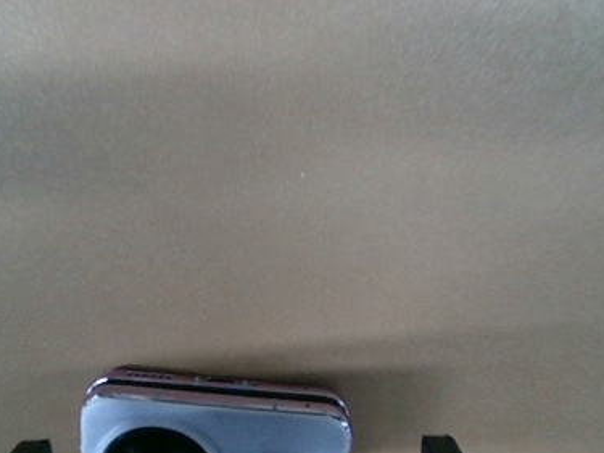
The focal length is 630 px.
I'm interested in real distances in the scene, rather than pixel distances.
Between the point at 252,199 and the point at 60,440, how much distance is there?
94mm

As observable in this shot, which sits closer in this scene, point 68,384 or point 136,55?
point 136,55

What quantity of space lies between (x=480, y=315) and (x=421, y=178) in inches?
1.68

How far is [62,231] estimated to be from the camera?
167 millimetres

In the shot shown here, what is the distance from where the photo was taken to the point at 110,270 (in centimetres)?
17.0

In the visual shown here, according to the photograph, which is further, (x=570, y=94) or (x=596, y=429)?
(x=596, y=429)

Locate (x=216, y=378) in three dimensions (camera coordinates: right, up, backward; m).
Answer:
(-0.024, -0.043, -0.175)

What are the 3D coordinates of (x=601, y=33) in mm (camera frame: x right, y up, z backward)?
(73, 47, -153)

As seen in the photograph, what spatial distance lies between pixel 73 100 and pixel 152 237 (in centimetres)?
4.1

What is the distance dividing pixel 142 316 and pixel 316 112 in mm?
74

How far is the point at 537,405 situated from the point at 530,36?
0.337 ft

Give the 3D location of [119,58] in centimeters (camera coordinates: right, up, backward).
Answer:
(-4.6, 4.2, -15.4)

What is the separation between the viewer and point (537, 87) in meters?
0.16

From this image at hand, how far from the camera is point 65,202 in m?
0.17

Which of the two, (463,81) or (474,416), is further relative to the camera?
(474,416)

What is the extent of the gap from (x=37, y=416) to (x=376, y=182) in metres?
0.12

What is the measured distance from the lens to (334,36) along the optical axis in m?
0.15

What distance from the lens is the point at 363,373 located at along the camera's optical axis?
0.583ft

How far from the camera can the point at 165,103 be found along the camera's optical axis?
157 millimetres

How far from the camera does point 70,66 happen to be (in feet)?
0.51

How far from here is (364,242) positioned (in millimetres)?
168
